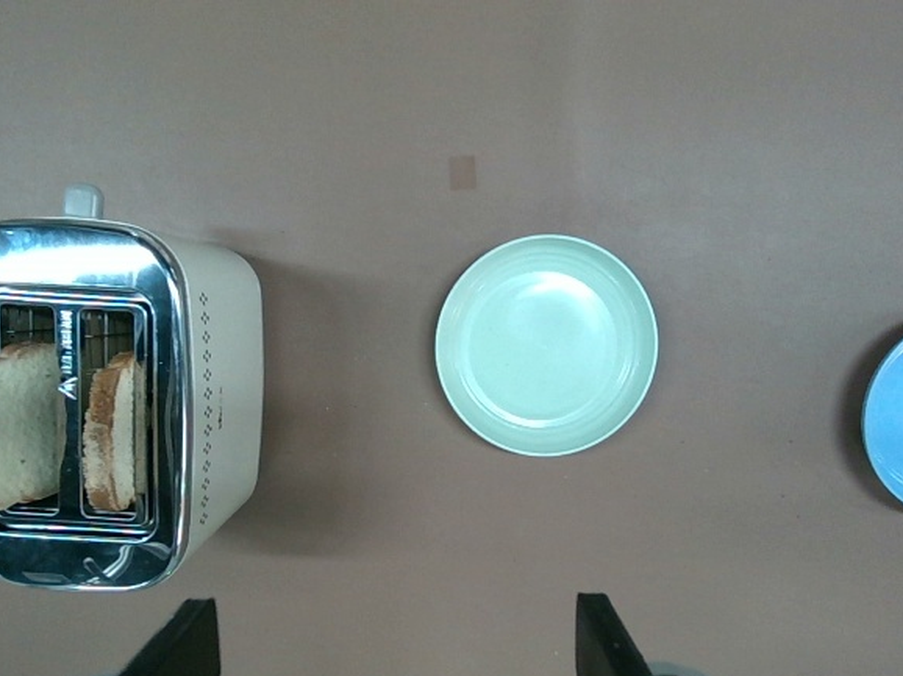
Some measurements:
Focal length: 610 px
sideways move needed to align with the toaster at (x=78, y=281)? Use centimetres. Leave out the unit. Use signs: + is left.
21.8
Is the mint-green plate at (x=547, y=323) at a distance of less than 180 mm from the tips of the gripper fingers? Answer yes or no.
no
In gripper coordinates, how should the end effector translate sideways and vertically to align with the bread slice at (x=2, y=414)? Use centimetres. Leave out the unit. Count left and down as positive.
(26.4, -2.3)
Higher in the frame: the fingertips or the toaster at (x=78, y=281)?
the toaster at (x=78, y=281)
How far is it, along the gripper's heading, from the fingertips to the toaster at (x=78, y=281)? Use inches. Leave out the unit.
8.8
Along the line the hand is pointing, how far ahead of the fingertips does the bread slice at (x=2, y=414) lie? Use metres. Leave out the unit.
0.214
